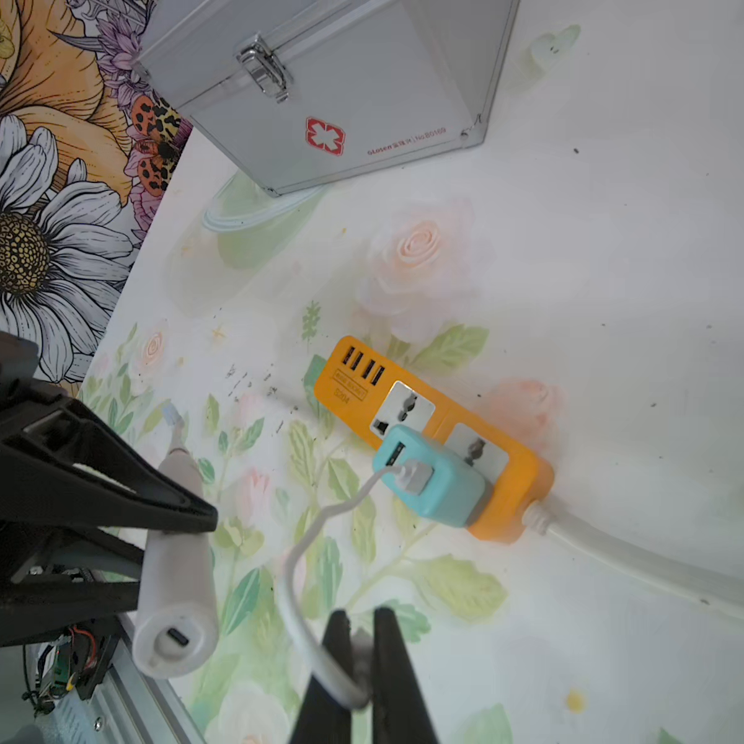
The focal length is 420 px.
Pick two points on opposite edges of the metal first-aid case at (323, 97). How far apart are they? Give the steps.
True size ≈ 28.4 cm
Endpoints: (163, 97), (493, 97)
Size in the image = 493 − 163 = 330 px
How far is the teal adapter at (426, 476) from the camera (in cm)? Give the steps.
True size ≈ 5.6 cm
Endpoints: (380, 445), (479, 512)
Size in the image = √((479 − 380)² + (512 − 445)²) = 120 px
Depth = focal length × true size ÷ size in the image = 420 × 5.6 ÷ 120 = 19.6 cm
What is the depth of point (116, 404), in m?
0.565
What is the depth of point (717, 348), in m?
0.199
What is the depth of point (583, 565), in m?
0.204
